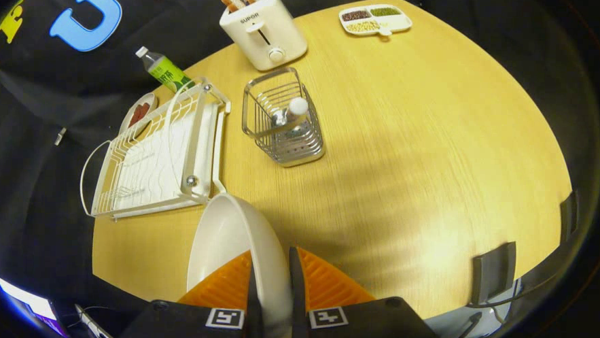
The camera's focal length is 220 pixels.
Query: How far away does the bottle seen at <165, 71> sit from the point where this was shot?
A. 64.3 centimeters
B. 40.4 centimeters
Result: B
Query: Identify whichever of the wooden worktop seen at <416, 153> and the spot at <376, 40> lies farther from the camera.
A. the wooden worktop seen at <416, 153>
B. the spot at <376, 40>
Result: B
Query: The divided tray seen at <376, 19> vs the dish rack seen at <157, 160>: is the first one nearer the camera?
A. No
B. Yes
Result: B
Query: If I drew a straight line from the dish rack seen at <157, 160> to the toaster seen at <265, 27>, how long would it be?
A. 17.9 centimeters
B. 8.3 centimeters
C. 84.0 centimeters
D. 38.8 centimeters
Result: D
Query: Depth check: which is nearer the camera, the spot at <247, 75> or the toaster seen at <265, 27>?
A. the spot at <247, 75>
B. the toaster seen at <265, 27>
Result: B
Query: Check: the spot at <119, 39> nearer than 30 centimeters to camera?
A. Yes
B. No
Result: B
